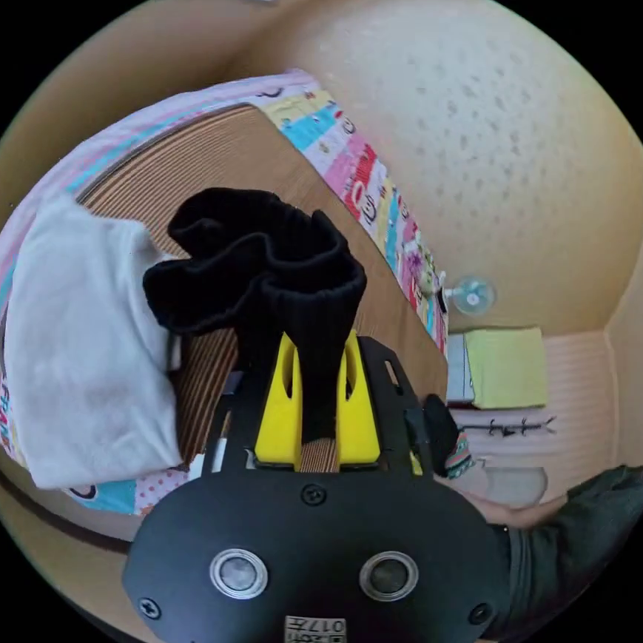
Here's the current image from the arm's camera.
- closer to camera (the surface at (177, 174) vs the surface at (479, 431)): the surface at (177, 174)
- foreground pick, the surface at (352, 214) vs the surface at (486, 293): the surface at (352, 214)
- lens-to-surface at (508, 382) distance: 169.8 centimetres
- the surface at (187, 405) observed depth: 28.5 centimetres
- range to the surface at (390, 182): 108.2 centimetres
